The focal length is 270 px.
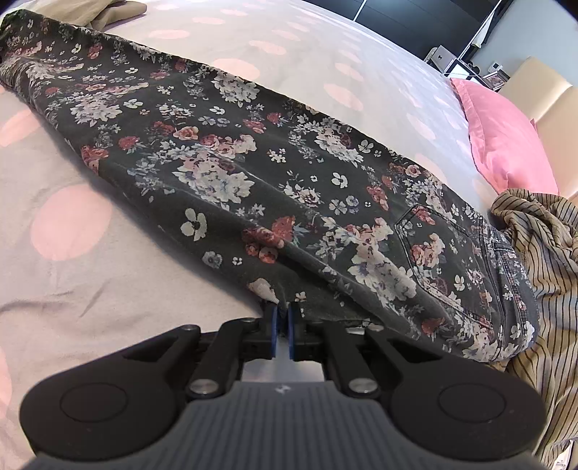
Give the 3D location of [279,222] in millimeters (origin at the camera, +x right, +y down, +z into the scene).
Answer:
(-5, -13, 175)

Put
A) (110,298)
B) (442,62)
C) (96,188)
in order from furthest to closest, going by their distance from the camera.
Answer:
(442,62)
(96,188)
(110,298)

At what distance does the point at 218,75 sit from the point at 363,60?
0.48 meters

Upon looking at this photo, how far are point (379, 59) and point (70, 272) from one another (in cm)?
85.8

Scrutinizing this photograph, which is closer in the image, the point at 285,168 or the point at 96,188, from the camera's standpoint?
the point at 96,188

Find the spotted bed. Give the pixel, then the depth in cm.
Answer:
(72,297), 13.2 cm

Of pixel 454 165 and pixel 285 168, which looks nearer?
pixel 285 168

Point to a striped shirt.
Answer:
(542, 260)

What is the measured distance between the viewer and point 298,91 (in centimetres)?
33.8

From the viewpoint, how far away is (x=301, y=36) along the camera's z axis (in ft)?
1.66

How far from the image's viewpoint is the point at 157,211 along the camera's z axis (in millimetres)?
152

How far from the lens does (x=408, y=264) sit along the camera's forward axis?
20.9cm

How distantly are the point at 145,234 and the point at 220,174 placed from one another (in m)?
0.07

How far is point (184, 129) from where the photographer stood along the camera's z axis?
0.693 ft

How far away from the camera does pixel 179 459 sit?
33 mm

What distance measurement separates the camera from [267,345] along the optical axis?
88mm

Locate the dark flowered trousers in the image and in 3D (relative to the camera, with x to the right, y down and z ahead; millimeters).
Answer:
(224,170), at (-45, -52, 186)

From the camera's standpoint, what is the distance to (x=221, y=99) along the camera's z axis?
261 mm

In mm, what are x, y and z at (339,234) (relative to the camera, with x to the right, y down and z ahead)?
(35, -5, 181)

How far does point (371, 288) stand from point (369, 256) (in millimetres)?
22
